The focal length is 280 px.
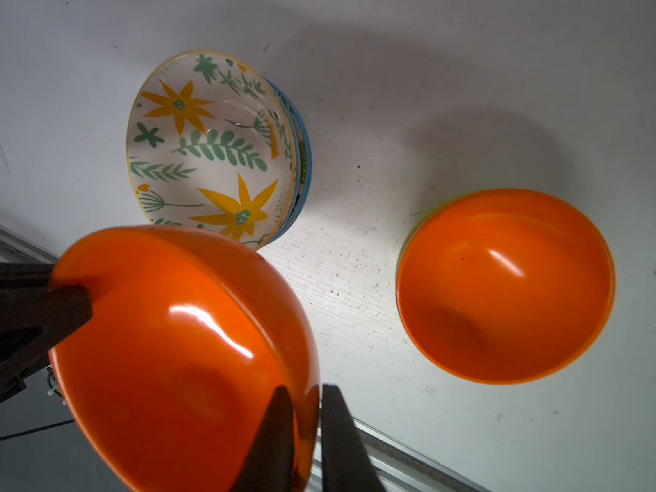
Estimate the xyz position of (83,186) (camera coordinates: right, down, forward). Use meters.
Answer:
(-0.279, -0.063, 0.291)

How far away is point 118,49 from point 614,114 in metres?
0.417

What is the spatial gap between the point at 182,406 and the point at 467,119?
25.3 centimetres

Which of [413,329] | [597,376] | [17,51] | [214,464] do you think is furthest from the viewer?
[17,51]

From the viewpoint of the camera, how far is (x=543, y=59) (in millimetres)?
207

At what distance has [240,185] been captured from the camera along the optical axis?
0.211 metres

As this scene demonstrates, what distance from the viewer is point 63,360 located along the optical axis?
93 millimetres

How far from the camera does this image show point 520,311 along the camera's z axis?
0.201 metres

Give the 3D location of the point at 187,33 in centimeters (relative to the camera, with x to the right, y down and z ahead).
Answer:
(-12.9, -18.1, 24.0)

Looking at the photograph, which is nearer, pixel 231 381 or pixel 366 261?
pixel 231 381

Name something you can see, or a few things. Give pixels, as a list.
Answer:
- blue-edged bowl (306,157)

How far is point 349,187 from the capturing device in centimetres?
24.5

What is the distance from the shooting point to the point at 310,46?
0.745ft

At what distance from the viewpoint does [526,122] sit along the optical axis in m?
0.216

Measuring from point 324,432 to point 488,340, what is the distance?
0.564ft

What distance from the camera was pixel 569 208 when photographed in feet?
0.529

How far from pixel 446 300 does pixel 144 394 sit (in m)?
0.196

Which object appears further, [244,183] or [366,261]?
[366,261]
